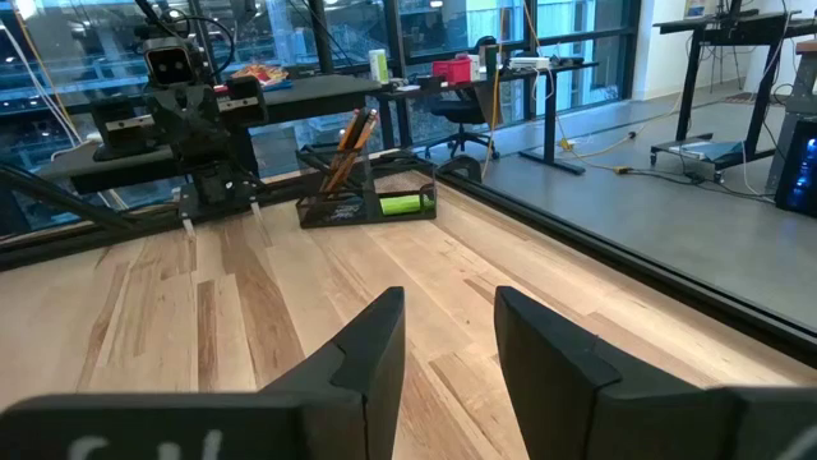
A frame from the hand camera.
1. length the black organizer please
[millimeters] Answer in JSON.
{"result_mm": 224}
